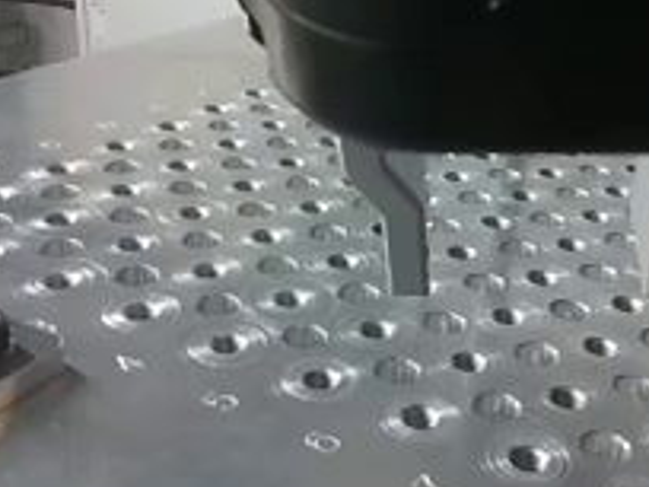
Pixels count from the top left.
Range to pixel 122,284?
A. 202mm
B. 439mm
A. 202mm
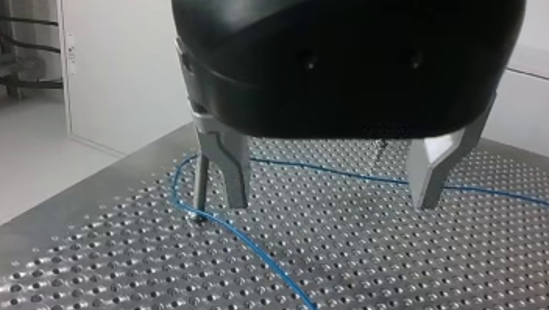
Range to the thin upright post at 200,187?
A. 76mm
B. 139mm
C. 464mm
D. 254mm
C. 464mm
